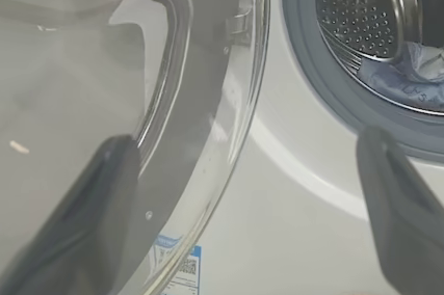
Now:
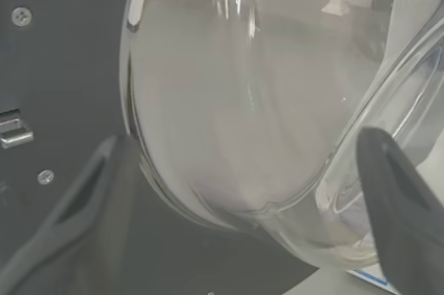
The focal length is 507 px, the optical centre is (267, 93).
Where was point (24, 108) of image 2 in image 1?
out of view
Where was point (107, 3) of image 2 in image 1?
out of view
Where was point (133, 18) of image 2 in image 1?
out of view
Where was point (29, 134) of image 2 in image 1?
out of view
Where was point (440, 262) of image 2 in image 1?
on the gripper
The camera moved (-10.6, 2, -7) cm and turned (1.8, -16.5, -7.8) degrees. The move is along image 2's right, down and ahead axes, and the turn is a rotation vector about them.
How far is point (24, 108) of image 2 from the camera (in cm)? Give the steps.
Match in image 1: out of view, so can't triangulate
Depth by eye ≈ 20.1 cm
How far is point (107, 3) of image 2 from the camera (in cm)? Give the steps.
Match in image 1: out of view, so can't triangulate
Depth by eye ≈ 20.9 cm
